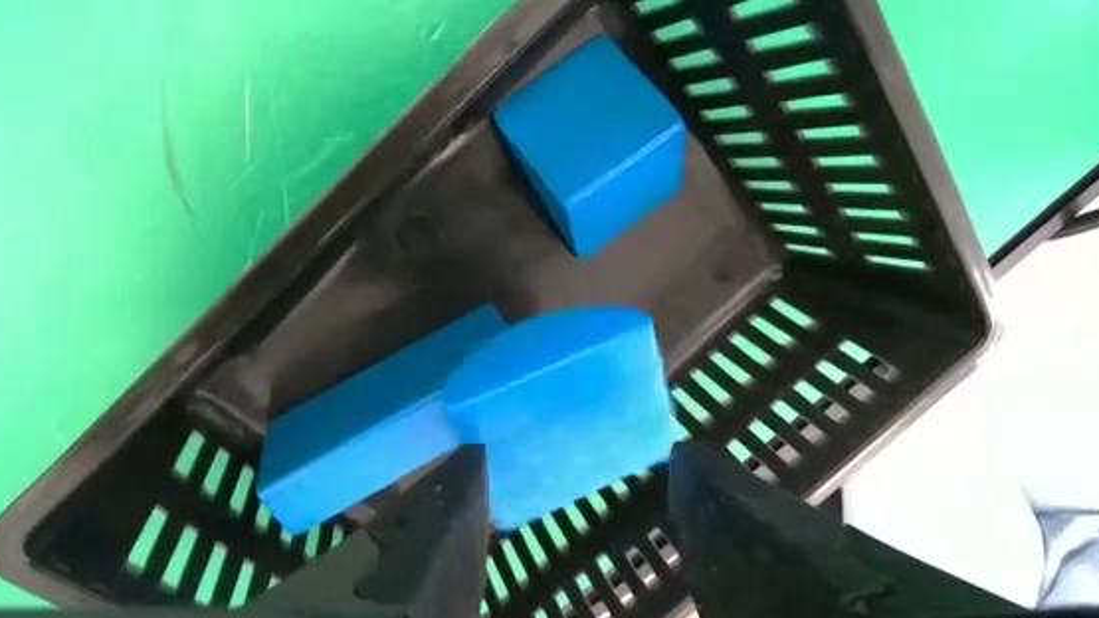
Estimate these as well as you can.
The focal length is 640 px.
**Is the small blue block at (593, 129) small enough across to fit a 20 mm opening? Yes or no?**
No

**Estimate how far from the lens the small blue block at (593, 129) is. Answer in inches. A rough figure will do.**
About 5 in

